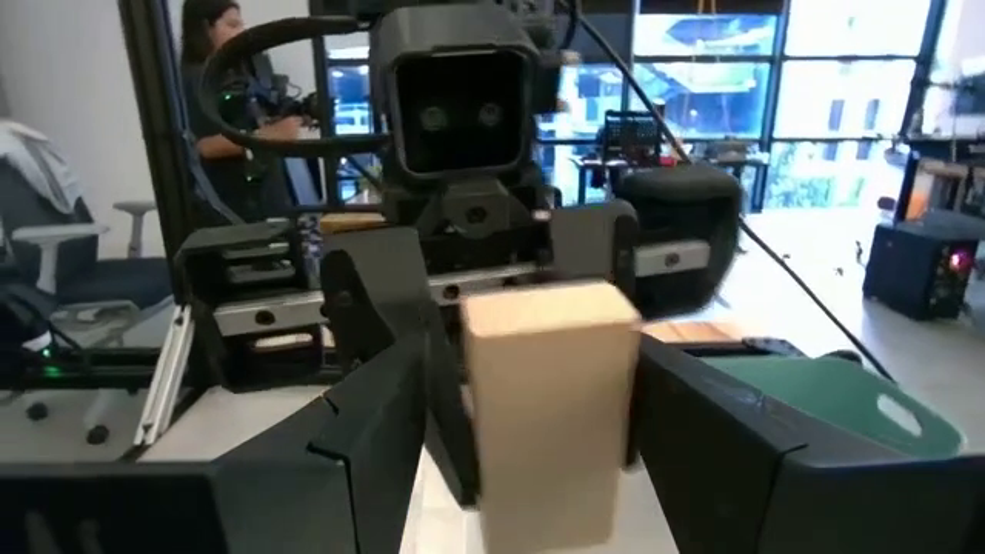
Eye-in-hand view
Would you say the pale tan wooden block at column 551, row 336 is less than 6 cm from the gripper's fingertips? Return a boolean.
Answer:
true
